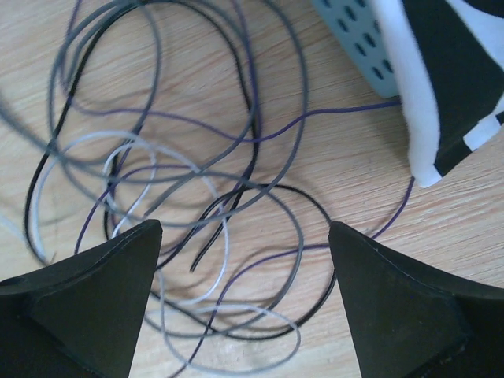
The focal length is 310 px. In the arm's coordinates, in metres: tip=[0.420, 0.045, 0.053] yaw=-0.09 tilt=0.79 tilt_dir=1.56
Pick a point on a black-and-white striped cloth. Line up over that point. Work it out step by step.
Black-and-white striped cloth: at (443, 43)
Going straight down, the gripper lands at: (251, 214)
Gap right in the image ≈ 0.067 m
Gap up in the image ≈ 0.067 m
Image right, in the arm's axes = (cos(yaw), sin(yaw)) = (cos(-0.09), sin(-0.09)) = (0.996, -0.090)
Image up, in the arm's axes = (-sin(yaw), cos(yaw)) = (0.090, 0.996)
Move = gap right × image right + gap up × image up = 0.067 × (0.996, -0.090) + 0.067 × (0.090, 0.996) = (0.073, 0.061) m
New position = tip + move = (0.420, 0.045) + (0.073, 0.061) = (0.493, 0.106) m
Distance to move = √(0.073² + 0.061²) = 0.095 m
Lined up before moving (within 0.02 m)? 0.095 ≥ 0.02, so no
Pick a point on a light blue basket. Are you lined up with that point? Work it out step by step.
Light blue basket: at (350, 20)
Going straight down, the gripper lands at: (251, 214)
Gap right in the image ≈ 0.050 m
Gap up in the image ≈ 0.097 m
Image right, in the arm's axes = (cos(yaw), sin(yaw)) = (cos(-0.09), sin(-0.09)) = (0.996, -0.090)
Image up, in the arm's axes = (-sin(yaw), cos(yaw)) = (0.090, 0.996)
Move = gap right × image right + gap up × image up = 0.050 × (0.996, -0.090) + 0.097 × (0.090, 0.996) = (0.059, 0.092) m
New position = tip + move = (0.420, 0.045) + (0.059, 0.092) = (0.479, 0.137) m
Distance to move = √(0.059² + 0.092²) = 0.109 m
Lined up (within 0.02 m)? 0.109 ≥ 0.02, so no
